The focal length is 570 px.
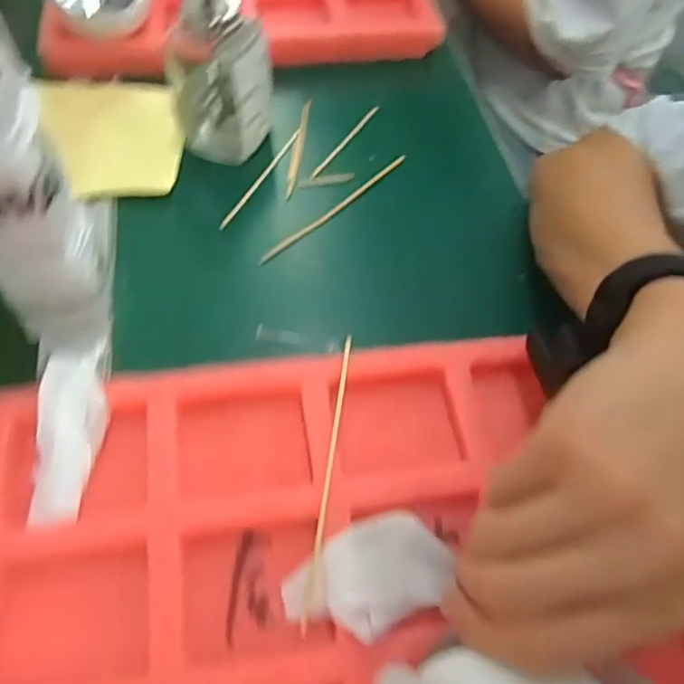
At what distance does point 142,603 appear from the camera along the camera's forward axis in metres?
0.251

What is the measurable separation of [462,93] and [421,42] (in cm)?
5.9

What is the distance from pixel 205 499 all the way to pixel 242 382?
6.2 centimetres

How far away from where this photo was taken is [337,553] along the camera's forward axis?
25.9 centimetres

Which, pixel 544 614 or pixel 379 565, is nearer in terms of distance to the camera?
pixel 544 614

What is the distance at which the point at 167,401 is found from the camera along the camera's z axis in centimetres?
29.0

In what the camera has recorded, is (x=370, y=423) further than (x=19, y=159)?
Yes

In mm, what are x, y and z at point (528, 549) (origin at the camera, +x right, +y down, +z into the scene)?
(61, 68, 187)

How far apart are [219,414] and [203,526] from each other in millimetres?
55

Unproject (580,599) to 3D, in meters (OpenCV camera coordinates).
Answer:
(0.073, 0.079, 0.174)

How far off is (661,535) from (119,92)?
476 millimetres

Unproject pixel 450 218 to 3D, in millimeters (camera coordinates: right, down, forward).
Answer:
(100, -114, 524)

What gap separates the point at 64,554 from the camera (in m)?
0.257

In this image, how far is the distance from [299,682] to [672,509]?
16.3 cm

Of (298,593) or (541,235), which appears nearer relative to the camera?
(298,593)

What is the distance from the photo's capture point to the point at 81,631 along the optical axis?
24.3 cm

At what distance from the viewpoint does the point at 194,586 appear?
0.256 metres

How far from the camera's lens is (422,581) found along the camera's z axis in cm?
25.8

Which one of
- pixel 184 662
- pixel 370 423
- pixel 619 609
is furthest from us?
pixel 370 423

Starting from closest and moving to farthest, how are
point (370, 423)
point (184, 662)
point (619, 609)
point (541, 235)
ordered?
point (619, 609) → point (184, 662) → point (370, 423) → point (541, 235)

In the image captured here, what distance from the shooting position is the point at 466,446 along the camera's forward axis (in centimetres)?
29.3

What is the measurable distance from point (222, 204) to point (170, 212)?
3.8 cm

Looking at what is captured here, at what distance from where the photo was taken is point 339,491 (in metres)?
0.275
